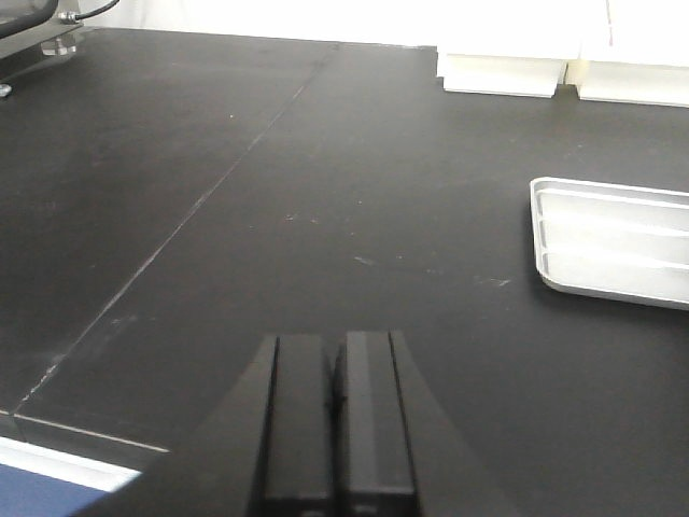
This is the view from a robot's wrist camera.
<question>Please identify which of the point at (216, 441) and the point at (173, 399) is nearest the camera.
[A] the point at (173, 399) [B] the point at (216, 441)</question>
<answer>B</answer>
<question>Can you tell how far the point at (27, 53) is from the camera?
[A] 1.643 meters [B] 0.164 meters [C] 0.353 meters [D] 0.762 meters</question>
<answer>D</answer>
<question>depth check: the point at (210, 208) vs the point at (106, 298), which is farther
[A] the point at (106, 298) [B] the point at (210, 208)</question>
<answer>B</answer>
